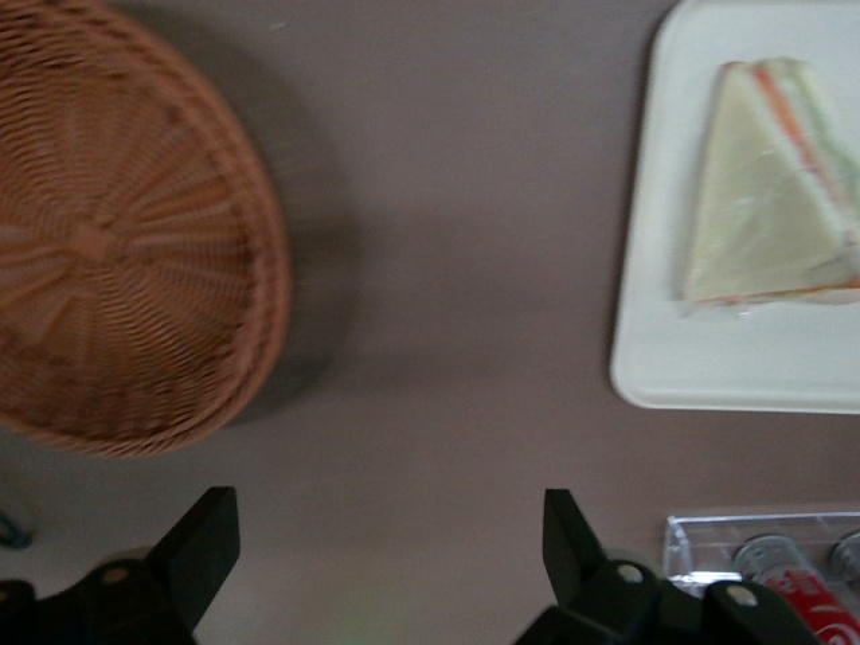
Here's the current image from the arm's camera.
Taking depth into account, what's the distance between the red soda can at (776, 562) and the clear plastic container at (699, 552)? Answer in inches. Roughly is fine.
Approximately 2 inches.
